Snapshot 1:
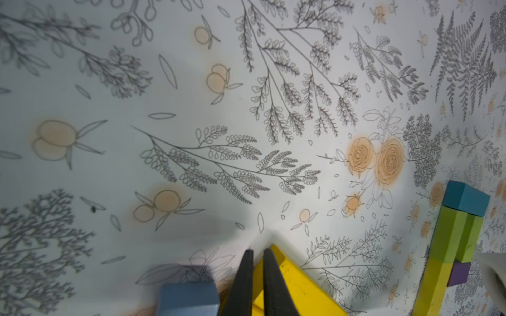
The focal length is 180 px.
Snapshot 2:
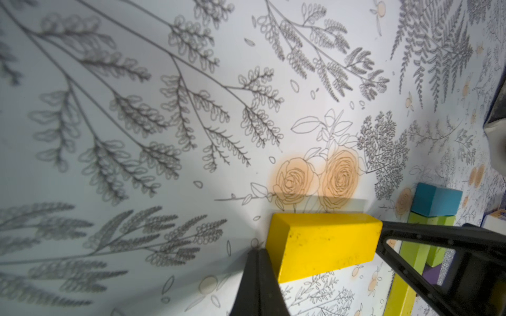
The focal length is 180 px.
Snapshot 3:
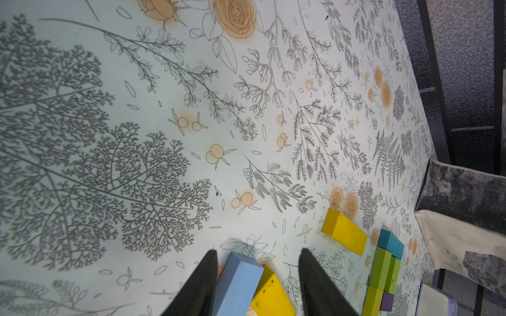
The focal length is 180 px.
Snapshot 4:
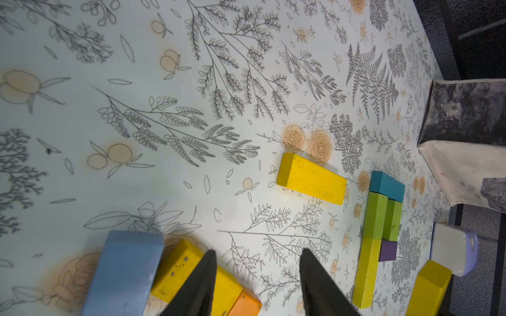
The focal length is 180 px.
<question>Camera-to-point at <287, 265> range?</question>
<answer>About 0.181 m.</answer>
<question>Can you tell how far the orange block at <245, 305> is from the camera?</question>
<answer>Looks like 0.138 m.</answer>
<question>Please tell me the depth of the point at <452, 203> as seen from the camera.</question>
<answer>Roughly 0.532 m from the viewpoint.</answer>
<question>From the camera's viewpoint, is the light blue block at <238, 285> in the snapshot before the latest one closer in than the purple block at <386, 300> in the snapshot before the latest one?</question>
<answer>yes</answer>
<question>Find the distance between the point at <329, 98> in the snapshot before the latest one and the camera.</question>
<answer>Close to 0.212 m.</answer>
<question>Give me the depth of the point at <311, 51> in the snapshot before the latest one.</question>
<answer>That's 0.190 m.</answer>
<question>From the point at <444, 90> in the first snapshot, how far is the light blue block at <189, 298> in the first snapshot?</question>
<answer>About 0.274 m, straight-line.</answer>
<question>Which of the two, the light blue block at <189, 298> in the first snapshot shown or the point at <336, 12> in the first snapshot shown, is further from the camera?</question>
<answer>The point at <336, 12> in the first snapshot shown is the farther one.</answer>
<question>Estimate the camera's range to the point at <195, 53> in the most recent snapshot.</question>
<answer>I'd estimate 0.123 m.</answer>
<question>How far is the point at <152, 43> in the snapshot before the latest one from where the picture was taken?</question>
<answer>The camera is 0.109 m from the point at <152, 43> in the snapshot before the latest one.</answer>
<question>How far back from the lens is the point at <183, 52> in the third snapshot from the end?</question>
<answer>Close to 0.064 m.</answer>
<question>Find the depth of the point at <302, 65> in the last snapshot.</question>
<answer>Looks like 0.180 m.</answer>
